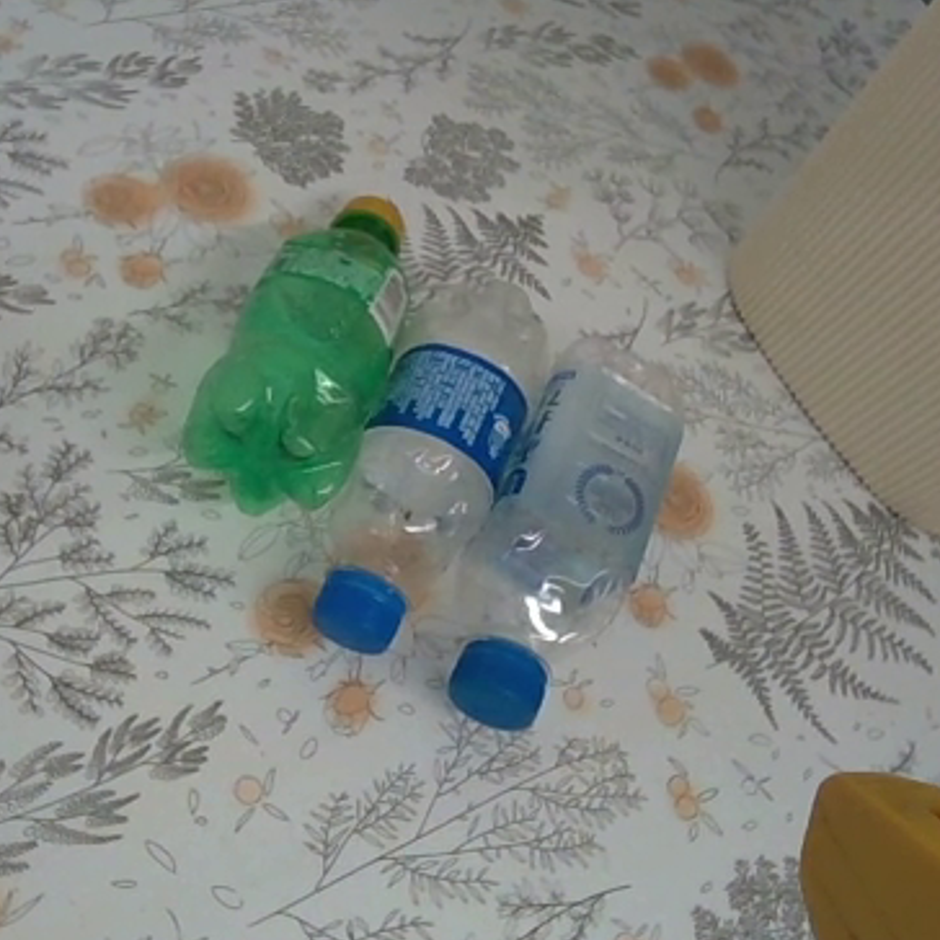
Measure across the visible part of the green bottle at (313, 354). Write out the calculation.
True span ≈ 5.7 cm
Edges: (242, 319), (383, 389)
Span in the image = √((383 - 242)² + (389 - 319)²) = 157 px
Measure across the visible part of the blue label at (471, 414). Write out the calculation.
True span ≈ 5.1 cm
Edges: (392, 376), (515, 436)
Span in the image = √((515 - 392)² + (436 - 376)²) = 137 px
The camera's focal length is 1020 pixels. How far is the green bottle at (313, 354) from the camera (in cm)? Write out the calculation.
Distance from the camera = focal length · true span / span in the image = 1020 · 5.7 / 157 = 37.0 cm
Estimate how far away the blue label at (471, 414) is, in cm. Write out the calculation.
Distance from the camera = focal length · true span / span in the image = 1020 · 5.1 / 137 = 38.0 cm
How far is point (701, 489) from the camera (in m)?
0.465
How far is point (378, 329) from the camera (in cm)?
37.8
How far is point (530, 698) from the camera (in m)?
0.345
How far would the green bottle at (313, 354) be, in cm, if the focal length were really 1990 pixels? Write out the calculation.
Distance from the camera = focal length · true span / span in the image = 1990 · 5.7 / 157 = 72.2 cm
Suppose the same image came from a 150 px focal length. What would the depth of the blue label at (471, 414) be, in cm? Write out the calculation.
Distance from the camera = focal length · true span / span in the image = 150 · 5.1 / 137 = 5.6 cm
